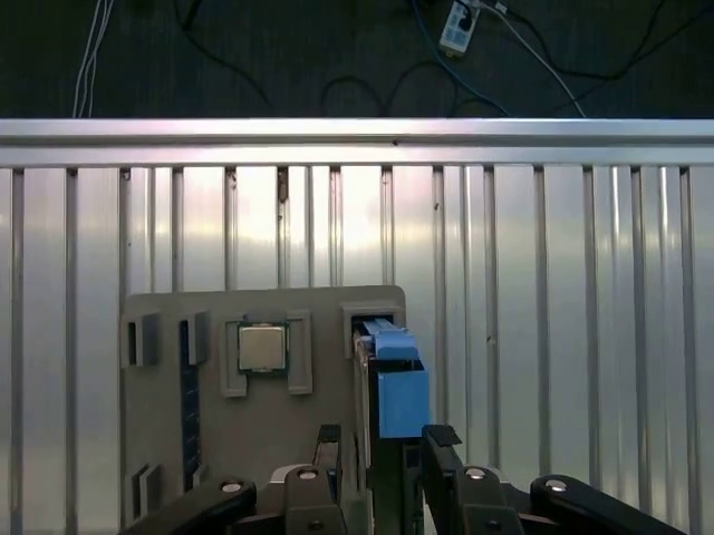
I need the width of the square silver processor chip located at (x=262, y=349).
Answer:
It measures about 0.033 meters.
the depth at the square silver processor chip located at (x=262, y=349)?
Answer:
0.313 meters.
